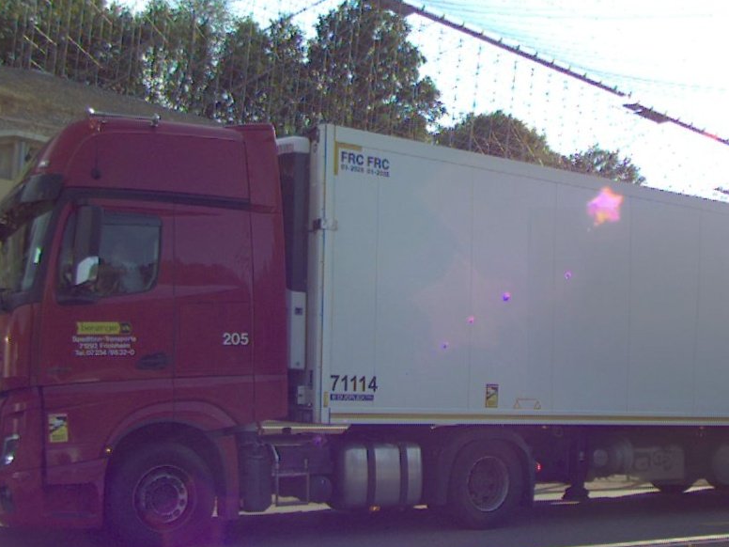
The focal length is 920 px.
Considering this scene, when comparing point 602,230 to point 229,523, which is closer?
point 229,523

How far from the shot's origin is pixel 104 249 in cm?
885

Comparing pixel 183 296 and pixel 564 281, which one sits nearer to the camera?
pixel 183 296

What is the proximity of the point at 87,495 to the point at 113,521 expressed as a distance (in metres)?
0.32

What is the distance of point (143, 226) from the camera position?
8.75m

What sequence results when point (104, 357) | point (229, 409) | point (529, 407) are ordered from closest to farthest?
point (104, 357) → point (229, 409) → point (529, 407)

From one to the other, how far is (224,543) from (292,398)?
64.9 inches

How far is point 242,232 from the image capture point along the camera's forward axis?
890 centimetres

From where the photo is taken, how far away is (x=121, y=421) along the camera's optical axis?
8.14 meters

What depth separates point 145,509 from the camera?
26.9ft

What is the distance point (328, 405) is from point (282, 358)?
648mm

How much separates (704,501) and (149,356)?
807 cm

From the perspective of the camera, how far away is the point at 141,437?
8.19m

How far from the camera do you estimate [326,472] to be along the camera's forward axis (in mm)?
9392

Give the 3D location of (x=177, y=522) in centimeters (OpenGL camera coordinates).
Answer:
(-172, -218, -829)

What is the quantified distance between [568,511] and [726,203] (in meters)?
4.59

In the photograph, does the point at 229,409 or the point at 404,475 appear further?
the point at 404,475

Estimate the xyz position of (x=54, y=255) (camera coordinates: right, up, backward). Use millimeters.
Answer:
(-2617, 135, -7901)

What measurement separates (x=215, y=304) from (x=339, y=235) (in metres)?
1.48

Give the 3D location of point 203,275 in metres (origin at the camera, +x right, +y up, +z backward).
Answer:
(-1.50, -0.03, -8.66)

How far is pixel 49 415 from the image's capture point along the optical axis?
7.86 meters

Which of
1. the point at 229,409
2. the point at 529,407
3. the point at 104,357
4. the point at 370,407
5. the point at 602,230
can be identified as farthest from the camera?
the point at 602,230

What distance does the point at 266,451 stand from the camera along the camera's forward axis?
9019 millimetres
